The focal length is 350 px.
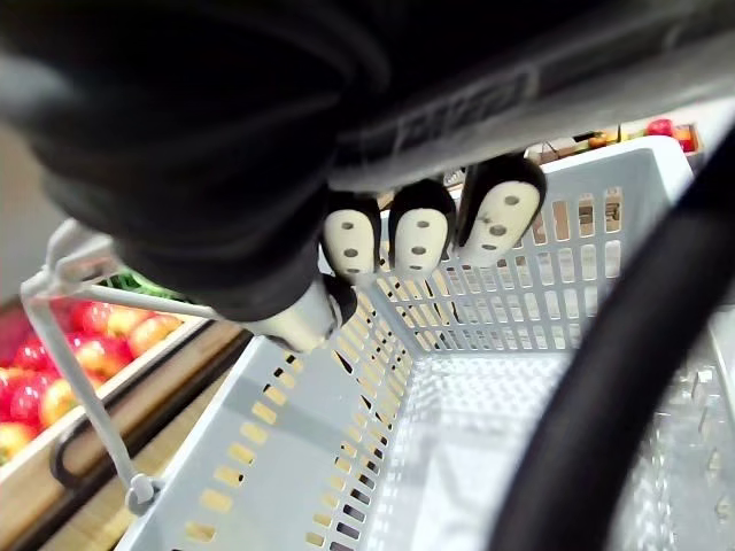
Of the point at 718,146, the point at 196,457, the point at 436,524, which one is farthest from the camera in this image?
the point at 436,524

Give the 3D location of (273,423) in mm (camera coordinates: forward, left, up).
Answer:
(247, 60, -95)

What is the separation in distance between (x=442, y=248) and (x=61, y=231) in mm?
143

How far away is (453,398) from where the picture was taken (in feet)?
1.16

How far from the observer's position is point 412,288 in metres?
0.35

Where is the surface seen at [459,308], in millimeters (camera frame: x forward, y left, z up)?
(343, -101, -19)

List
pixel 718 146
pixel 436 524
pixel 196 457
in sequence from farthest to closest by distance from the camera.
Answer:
pixel 436 524
pixel 196 457
pixel 718 146

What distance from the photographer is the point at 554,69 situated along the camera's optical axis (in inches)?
1.91

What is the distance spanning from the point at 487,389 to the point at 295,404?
191 mm

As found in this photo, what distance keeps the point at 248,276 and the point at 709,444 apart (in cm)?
20.1

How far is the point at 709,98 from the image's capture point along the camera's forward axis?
4.7 cm

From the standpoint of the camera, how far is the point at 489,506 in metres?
0.28

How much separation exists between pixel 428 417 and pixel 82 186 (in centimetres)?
35.2

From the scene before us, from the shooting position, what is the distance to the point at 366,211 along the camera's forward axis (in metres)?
0.09

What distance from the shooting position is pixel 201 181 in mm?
54

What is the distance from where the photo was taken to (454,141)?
0.06 m

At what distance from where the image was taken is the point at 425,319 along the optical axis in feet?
1.22

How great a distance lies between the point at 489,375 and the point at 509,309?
0.08 meters

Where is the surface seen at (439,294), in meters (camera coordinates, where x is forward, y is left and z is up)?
(0.341, -0.080, -0.005)

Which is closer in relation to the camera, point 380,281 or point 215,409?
point 215,409

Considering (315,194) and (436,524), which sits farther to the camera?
(436,524)

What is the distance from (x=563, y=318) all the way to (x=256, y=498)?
0.919ft

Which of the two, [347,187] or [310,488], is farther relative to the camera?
[310,488]
